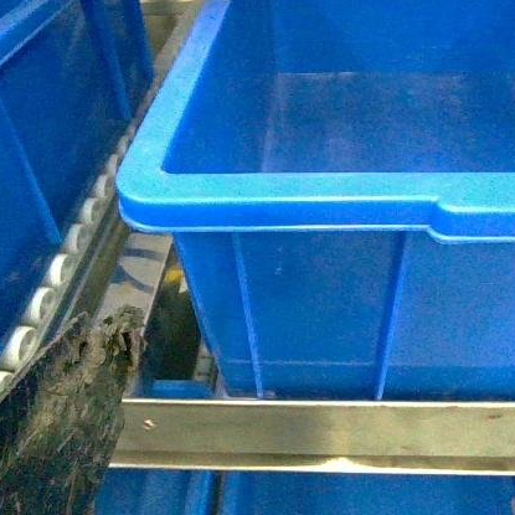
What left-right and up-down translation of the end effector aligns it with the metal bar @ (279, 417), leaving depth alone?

left by 0.8 inches, then down by 6.3 inches

